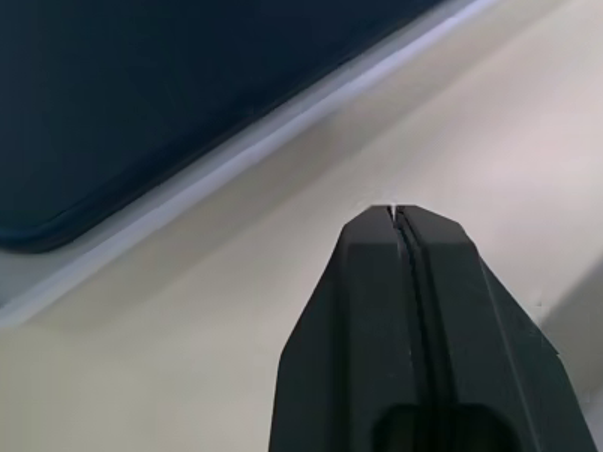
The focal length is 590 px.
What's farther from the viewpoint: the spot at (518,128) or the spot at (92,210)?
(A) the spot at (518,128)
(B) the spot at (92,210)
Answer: A
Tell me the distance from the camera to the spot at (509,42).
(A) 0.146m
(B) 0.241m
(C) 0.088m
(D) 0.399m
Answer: A
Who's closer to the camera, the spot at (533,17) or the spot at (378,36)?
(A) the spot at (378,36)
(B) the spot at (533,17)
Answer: A
